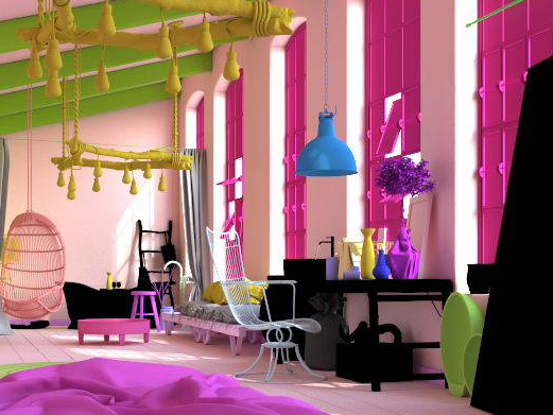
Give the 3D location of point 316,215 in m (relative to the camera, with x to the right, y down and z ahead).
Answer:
(0.42, 0.09, 9.83)

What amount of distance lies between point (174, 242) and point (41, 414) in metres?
12.8

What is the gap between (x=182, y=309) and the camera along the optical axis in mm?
12341

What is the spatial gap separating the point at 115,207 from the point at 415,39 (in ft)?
27.3

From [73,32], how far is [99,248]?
371 inches

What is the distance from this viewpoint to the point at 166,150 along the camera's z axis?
1589cm

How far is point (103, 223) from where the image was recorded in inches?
609

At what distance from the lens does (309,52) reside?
1015 centimetres

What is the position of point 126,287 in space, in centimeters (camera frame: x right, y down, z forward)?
(-249, 132, 1551)

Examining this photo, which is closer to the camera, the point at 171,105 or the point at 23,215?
the point at 23,215

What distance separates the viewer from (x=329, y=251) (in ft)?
31.1

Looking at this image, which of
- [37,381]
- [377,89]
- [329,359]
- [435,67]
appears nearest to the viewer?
[37,381]

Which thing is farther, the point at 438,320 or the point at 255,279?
the point at 255,279

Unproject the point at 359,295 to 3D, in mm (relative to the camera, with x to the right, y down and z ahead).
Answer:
(766, 820, 8756)

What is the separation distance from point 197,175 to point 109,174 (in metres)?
2.17

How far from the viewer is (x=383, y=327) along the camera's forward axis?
7.72 metres

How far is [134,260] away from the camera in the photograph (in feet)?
51.1

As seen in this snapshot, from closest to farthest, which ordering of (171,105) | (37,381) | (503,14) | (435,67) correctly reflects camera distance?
(37,381), (503,14), (435,67), (171,105)

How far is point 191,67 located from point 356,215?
554cm

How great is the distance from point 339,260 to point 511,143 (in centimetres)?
193

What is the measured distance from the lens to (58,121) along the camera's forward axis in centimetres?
1518

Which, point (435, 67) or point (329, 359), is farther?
point (329, 359)

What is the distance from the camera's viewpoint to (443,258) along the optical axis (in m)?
7.29
